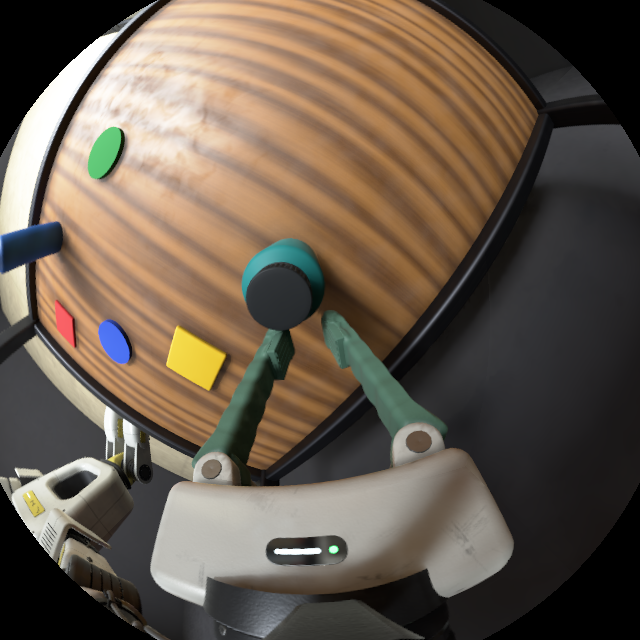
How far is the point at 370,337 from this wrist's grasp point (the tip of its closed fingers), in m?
0.15

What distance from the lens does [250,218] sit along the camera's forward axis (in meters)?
0.23

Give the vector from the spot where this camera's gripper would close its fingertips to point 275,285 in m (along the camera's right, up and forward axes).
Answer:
(-0.018, 0.033, -0.044)

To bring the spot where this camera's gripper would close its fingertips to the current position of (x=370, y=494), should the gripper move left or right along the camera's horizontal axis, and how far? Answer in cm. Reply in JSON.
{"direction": "right", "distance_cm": 2.3}

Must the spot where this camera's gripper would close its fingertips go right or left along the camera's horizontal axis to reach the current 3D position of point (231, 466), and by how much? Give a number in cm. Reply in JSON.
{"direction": "left", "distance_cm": 2.3}

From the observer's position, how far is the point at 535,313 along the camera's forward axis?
29.6cm

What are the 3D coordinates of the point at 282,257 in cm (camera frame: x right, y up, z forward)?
(-2.6, 4.4, 14.6)

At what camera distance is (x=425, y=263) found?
265mm

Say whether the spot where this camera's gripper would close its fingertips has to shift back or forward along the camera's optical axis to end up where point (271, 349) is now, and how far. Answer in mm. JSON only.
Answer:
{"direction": "back", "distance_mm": 38}

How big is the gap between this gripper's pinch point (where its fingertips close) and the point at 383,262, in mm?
151

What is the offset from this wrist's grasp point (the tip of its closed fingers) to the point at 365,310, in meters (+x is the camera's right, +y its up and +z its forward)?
(0.072, 0.024, 0.112)

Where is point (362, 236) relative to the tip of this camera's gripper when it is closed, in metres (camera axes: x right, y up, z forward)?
(0.062, 0.113, 0.070)

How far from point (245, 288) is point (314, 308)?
0.06 meters

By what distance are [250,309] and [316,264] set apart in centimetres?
5.8

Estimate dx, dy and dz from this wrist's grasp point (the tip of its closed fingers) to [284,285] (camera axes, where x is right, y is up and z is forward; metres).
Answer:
(-0.012, 0.033, -0.044)

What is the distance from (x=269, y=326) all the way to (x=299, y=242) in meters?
0.10

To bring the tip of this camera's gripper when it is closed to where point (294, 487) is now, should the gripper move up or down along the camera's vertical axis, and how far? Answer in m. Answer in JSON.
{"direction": "down", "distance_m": 0.035}

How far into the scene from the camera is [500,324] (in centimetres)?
37.6

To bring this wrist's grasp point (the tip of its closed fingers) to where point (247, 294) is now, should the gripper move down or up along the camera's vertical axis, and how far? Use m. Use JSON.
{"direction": "up", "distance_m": 0.028}

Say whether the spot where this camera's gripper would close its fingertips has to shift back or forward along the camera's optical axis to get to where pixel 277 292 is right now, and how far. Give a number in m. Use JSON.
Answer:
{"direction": "back", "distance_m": 0.042}
